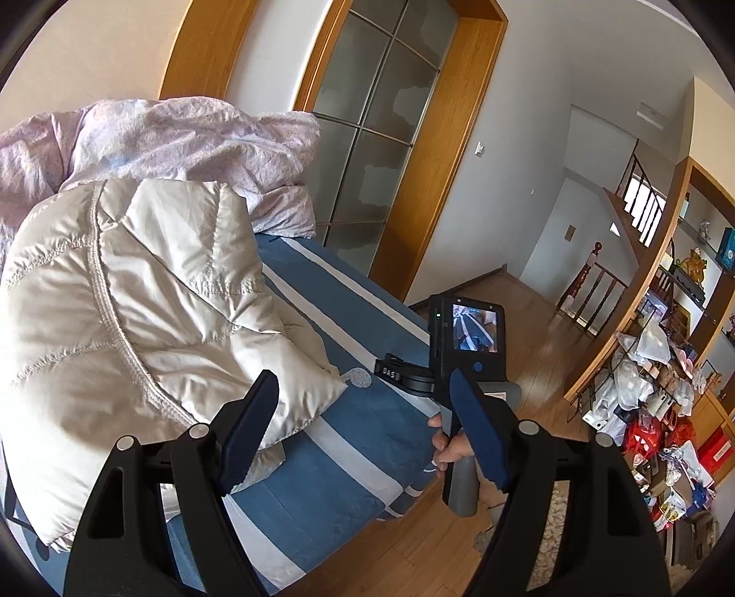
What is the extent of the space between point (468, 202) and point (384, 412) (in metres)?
1.748

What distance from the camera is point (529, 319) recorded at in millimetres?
2861

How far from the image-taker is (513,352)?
7.140 ft

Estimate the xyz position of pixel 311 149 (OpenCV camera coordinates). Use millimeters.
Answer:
(-145, -388, 659)

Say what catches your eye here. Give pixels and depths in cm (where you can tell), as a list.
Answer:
- beige quilted puffer jacket (138, 329)
- crumpled lilac duvet (173, 141): 38.2 cm

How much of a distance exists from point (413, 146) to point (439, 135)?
195 mm

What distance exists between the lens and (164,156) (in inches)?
14.54

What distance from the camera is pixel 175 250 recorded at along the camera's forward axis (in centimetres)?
17.8

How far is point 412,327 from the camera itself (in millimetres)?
484

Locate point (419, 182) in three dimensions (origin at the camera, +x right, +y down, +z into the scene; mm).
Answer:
(302, -657, 1498)

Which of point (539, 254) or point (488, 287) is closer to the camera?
point (488, 287)

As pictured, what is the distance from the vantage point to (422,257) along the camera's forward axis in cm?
166.8

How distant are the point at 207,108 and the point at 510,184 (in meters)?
2.391

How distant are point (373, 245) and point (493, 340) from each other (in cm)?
158.1

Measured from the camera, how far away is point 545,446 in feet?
0.197

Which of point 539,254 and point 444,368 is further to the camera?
point 539,254

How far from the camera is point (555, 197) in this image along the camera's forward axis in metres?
3.488

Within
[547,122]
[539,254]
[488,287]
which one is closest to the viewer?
[547,122]
